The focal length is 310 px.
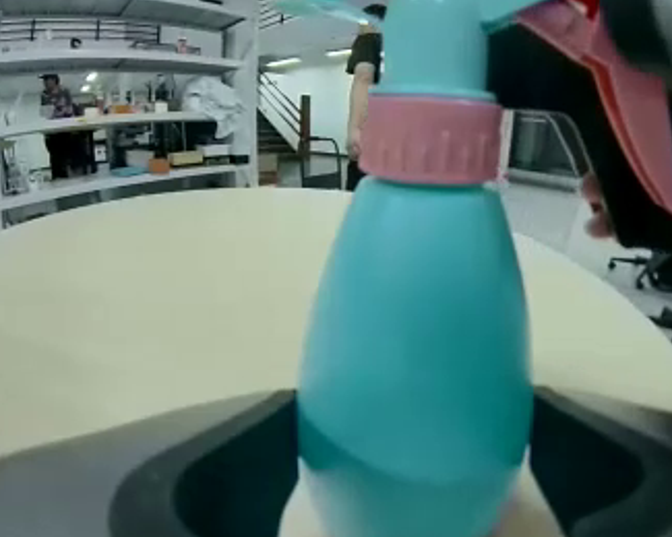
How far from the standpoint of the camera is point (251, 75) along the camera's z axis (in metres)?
2.43

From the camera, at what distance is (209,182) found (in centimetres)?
295.3

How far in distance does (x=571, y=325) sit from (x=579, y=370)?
6.5 centimetres

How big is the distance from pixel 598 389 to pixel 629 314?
130 mm

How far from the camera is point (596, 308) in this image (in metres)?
0.25

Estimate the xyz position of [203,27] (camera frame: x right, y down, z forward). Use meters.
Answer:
(-1.320, -2.134, 2.379)

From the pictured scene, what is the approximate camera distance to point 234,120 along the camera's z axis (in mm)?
2395

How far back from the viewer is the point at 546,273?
32.3 centimetres

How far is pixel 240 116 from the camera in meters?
2.41

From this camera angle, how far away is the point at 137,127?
3.90 metres

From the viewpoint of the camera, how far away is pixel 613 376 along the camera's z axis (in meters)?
0.17

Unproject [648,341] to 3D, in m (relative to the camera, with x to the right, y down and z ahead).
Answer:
(0.267, 0.074, 0.189)

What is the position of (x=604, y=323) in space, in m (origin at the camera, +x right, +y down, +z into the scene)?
(0.247, 0.059, 0.224)

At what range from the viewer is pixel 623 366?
0.17 metres

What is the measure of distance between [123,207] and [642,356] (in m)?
0.85
